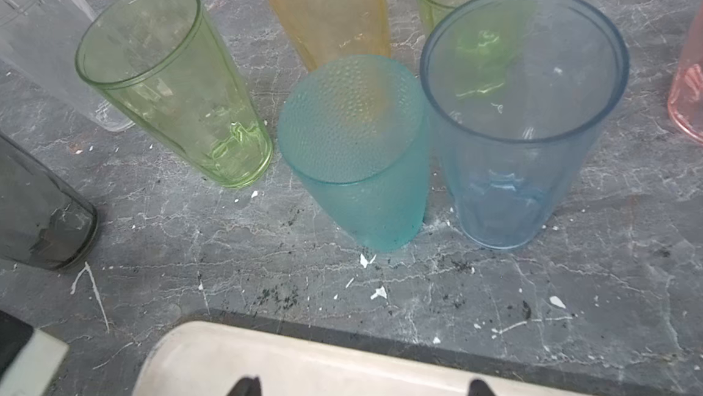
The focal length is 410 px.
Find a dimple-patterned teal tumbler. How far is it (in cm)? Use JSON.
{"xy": [351, 126], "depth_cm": 21.1}
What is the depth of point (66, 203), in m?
0.33
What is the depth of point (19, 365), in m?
0.19
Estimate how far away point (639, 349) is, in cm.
23.1
